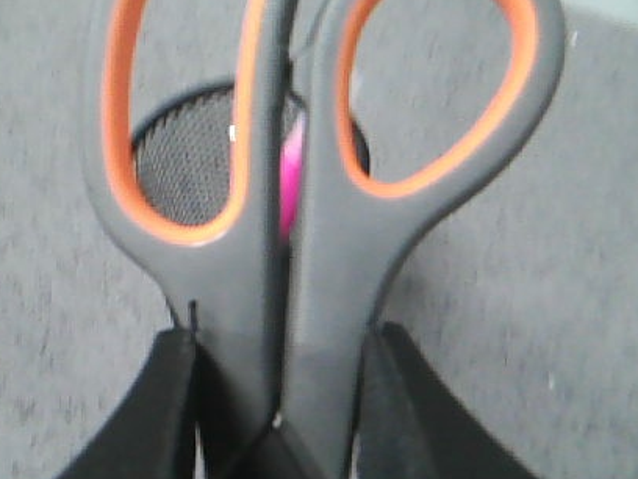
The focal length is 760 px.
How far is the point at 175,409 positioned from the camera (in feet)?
0.294

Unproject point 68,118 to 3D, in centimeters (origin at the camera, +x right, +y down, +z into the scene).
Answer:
(-14.2, -6.9, 42.5)

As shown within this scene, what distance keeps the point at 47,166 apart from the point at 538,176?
25.2 centimetres

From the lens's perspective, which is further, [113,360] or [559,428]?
[113,360]

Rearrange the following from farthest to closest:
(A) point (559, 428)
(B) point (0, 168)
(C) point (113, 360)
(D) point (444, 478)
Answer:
(B) point (0, 168), (C) point (113, 360), (A) point (559, 428), (D) point (444, 478)

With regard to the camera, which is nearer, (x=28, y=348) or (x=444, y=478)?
(x=444, y=478)

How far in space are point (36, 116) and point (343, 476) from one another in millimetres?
365

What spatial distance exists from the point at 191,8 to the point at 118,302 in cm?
23.1

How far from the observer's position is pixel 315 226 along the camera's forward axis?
116mm

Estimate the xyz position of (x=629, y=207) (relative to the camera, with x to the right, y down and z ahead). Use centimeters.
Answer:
(14.2, -1.5, 36.2)

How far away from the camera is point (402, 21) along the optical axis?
18.19 inches

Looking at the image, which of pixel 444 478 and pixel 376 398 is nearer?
pixel 444 478

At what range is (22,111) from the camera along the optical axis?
430 mm

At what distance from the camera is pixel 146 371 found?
0.100 meters

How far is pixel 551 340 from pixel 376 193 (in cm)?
22.4

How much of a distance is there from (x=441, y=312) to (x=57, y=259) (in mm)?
179

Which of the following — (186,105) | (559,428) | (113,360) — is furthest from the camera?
(113,360)

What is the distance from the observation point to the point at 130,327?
1.090 feet

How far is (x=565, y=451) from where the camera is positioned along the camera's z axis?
29.2cm

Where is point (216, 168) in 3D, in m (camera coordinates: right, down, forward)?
(-0.036, -0.025, 0.263)

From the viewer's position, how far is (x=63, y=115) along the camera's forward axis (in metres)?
0.426

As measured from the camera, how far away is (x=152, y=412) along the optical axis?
8.9 centimetres

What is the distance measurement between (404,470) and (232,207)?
0.049 metres
